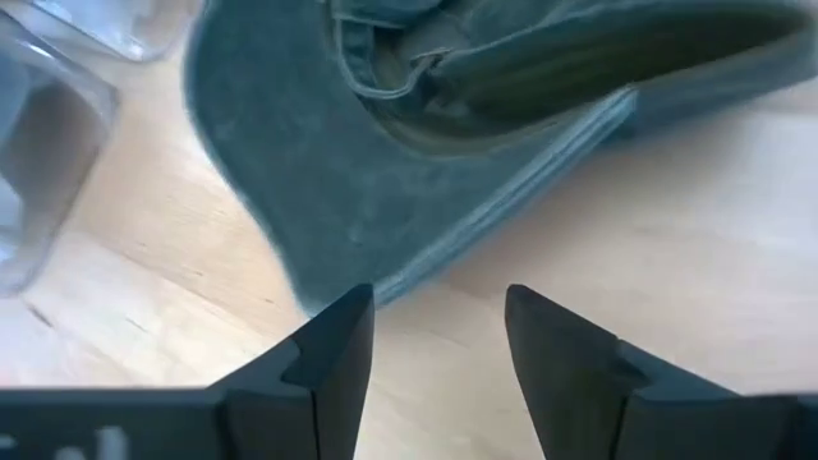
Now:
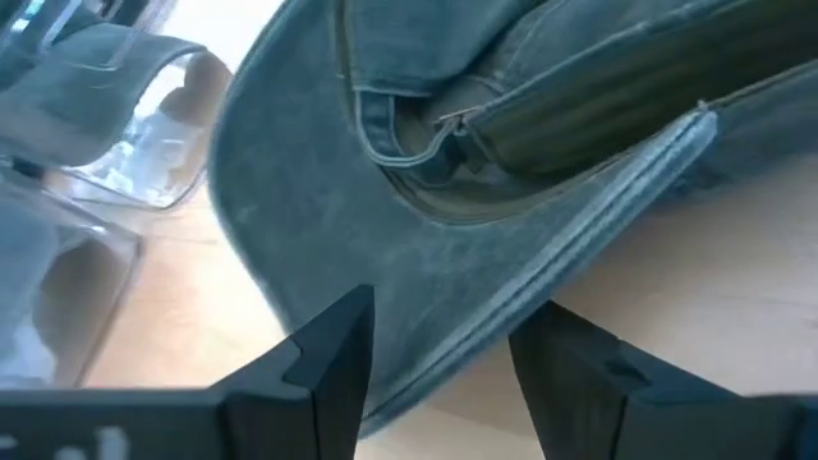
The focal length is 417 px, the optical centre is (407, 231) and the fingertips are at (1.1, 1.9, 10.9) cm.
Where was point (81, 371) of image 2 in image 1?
[61, 219]
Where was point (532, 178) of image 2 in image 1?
[494, 117]
